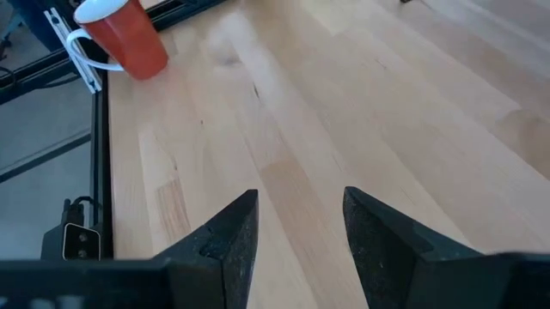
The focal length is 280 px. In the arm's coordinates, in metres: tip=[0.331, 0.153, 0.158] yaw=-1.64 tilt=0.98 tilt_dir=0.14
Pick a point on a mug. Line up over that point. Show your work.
Mug: pixel (113, 21)
Going straight down, the gripper lands at: (344, 279)
Gap right in the image ≈ -0.272 m
Gap up in the image ≈ 0.343 m
Image right, in the arm's axes = (cos(yaw), sin(yaw)) = (cos(-1.64), sin(-1.64)) = (-0.069, -0.998)
Image up, in the arm's axes = (-sin(yaw), cos(yaw)) = (0.998, -0.069)
Move = gap right × image right + gap up × image up = -0.272 × (-0.069, -0.998) + 0.343 × (0.998, -0.069) = (0.361, 0.248) m
New position = tip + move = (0.331, 0.153) + (0.361, 0.248) = (0.692, 0.401) m
Length of the move = √(0.361² + 0.248²) = 0.438 m
Lined up already (within 0.02 m)? 0.438 ≥ 0.02, so no
